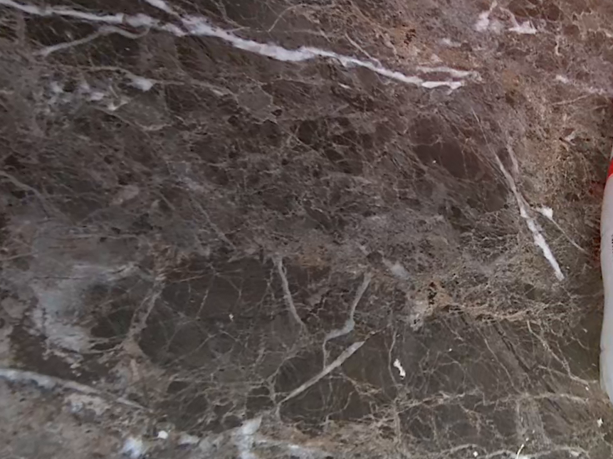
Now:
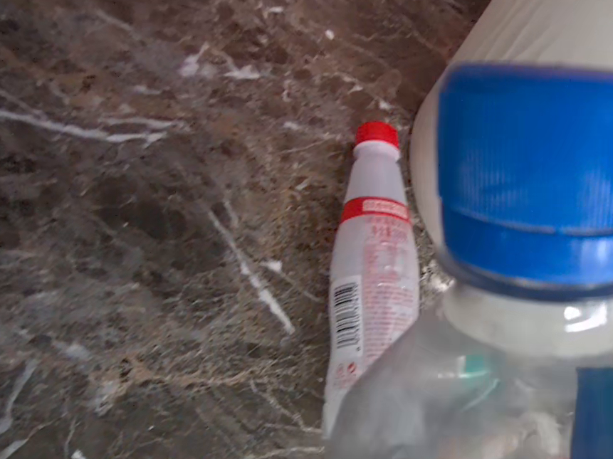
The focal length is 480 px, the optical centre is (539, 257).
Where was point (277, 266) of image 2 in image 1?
[549, 213]
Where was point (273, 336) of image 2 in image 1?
[546, 281]
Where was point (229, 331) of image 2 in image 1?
[510, 270]
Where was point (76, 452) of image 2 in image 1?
[396, 360]
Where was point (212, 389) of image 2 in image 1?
[496, 323]
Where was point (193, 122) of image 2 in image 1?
[484, 72]
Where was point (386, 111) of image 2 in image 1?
out of view
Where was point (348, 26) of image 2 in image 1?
out of view
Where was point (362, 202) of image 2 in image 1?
out of view
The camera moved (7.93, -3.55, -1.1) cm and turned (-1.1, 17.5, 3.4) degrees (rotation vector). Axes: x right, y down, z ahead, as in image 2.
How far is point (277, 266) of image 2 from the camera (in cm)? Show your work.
Match in image 1: (549, 213)
Lens distortion: small
Without the rotation = (549, 213) rotated by (1.1, -17.5, -3.4) degrees = (395, 206)
Disparity in x = 395 − 277 = 118 px
Pixels from centre = 395 − 539 = -144 px
Depth = (focal length × move right − pixels from centre × move ahead) ÷ disparity = (480 × 7.93 − (-144) × (-1.1)) ÷ 118 = (3806.4 − 158.4) ÷ 118 = 3648 ÷ 118 = 30.9 cm
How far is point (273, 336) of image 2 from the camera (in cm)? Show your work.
Match in image 1: (546, 281)
Lens distortion: small
Without the rotation = (546, 281) rotated by (1.1, -17.5, -3.4) degrees = (397, 277)
Disparity in x = 397 − 273 = 124 px
Pixels from centre = 397 − 539 = -142 px
Depth = (focal length × move right − pixels from centre × move ahead) ÷ disparity = (480 × 7.93 − (-142) × (-1.1)) ÷ 124 = (3806.4 − 156.2) ÷ 124 = 3650.2 ÷ 124 = 29.4 cm
